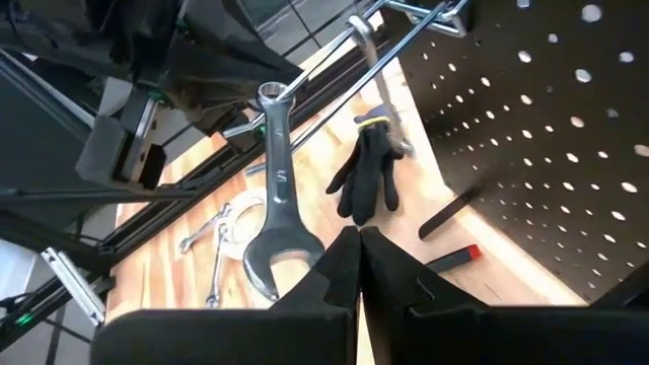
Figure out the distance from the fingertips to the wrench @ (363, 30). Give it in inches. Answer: roughly 5 in
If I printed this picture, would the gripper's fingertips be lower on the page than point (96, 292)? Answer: no
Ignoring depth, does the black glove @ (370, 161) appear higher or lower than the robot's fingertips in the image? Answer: higher
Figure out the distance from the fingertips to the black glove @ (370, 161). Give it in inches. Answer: roughly 12 in
